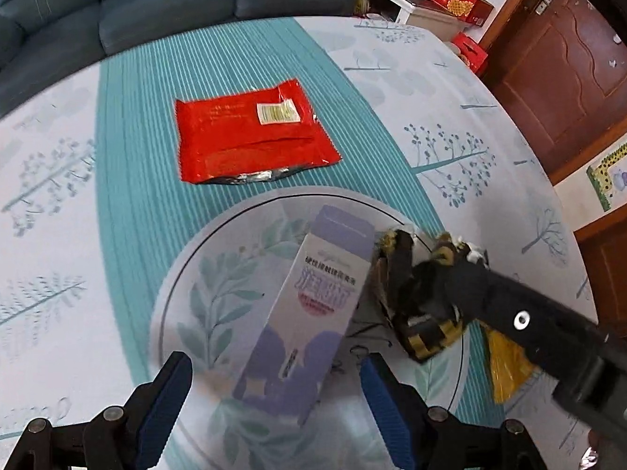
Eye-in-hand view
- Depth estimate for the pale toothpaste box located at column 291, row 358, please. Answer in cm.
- Its depth is about 12 centimeters.
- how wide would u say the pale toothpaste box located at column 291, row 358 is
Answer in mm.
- Somewhere near 33 millimeters.
